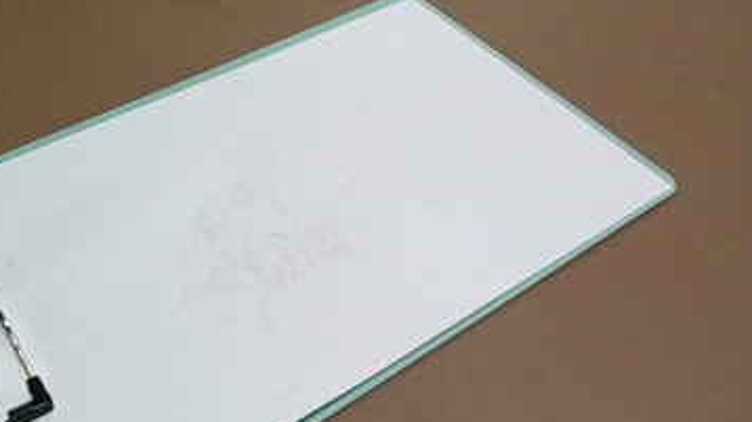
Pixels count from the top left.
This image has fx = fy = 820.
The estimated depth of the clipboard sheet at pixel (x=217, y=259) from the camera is 0.355 metres.
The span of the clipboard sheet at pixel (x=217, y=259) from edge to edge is 0.279 metres.
